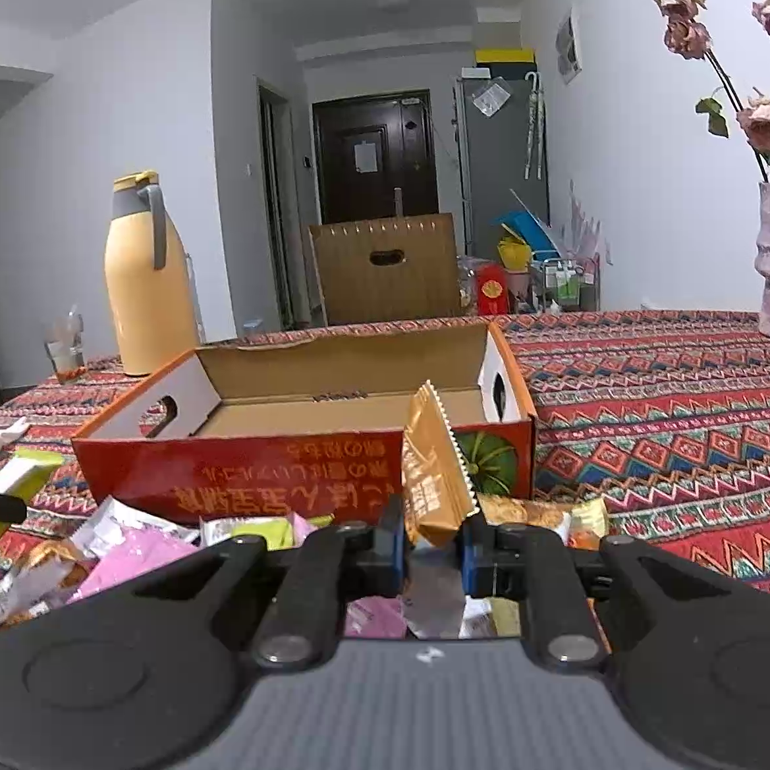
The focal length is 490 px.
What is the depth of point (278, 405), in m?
0.51
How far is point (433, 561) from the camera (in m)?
0.11
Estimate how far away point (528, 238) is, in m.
2.68
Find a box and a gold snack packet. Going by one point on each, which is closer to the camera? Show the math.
Box: pixel (391, 269), depth: about 129.6 cm
Gold snack packet: pixel (439, 495), depth: about 11.4 cm
Comparison: 11.4 < 129.6
Closer: gold snack packet
